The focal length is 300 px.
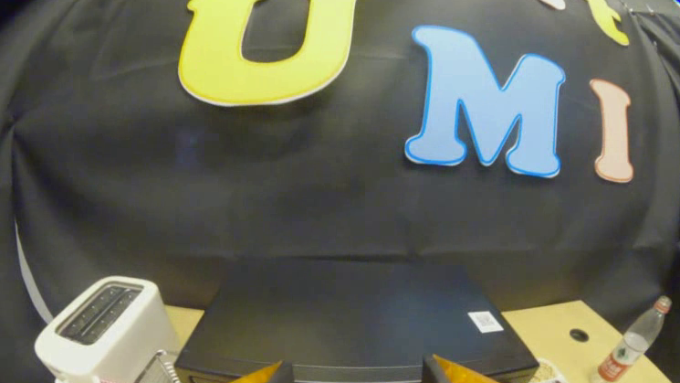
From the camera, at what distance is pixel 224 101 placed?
437 mm

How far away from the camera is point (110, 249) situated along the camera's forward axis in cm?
48.3

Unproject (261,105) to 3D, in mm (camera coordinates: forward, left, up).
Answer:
(458, 130, 166)

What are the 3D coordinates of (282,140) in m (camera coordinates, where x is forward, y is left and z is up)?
(0.473, 0.095, 0.098)

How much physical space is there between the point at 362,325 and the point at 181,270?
1.402ft

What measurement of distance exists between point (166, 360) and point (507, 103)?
0.751m

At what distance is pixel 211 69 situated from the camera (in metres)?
0.433

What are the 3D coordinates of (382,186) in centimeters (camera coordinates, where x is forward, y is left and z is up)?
(49.6, -7.3, 1.2)

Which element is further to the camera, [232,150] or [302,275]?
[232,150]

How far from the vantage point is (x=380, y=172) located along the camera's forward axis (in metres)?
0.493

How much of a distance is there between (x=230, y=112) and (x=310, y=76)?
5.81 inches

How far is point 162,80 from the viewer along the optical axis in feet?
1.419

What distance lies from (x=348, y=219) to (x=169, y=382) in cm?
41.7

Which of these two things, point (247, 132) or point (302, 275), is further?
point (247, 132)

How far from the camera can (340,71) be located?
446mm

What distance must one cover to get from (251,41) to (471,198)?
1.708 ft

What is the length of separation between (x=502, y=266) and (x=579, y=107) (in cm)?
46.9

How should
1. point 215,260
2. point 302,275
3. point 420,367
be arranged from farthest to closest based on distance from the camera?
1. point 215,260
2. point 302,275
3. point 420,367

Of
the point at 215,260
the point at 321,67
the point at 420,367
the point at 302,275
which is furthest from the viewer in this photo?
the point at 215,260

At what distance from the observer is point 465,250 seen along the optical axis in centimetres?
52.2

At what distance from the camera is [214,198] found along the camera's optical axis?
0.479 metres

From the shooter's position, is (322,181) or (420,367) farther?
(322,181)

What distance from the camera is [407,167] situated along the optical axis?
0.495m
